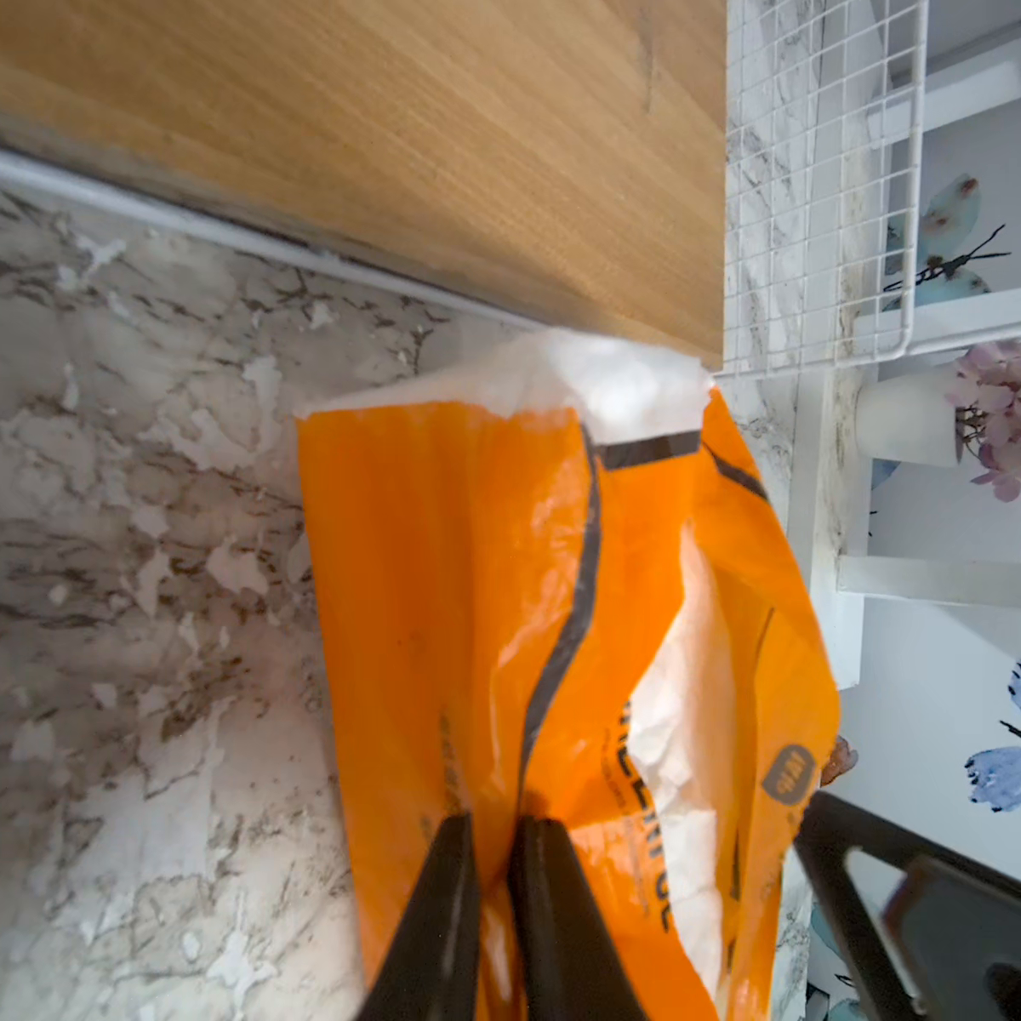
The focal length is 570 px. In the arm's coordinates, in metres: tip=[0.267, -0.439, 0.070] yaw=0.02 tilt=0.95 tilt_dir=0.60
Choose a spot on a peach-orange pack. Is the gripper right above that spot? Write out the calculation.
Peach-orange pack: at (573, 635)
Where the gripper would land: (360, 777)
Error right in the image: about 0.007 m
Error up in the image: about 0.033 m
Image right, in the arm's axes = (cos(yaw), sin(yaw)) = (cos(0.02), sin(0.02)) = (1.000, 0.020)
Image up, in the arm's axes = (-sin(yaw), cos(yaw)) = (-0.020, 1.000)
Move = error right * image right + error up * image up = 0.007 * (1.000, 0.020) + 0.033 * (-0.020, 1.000) = (0.006, 0.033) m
Goal = tip + move = (0.267, -0.439) + (0.006, 0.033) = (0.273, -0.406) m
Distance to move = sqrt(0.006^2 + 0.033^2) = 0.034 m
Lined up (within 0.02 m)? 0.034 >= 0.02, so no
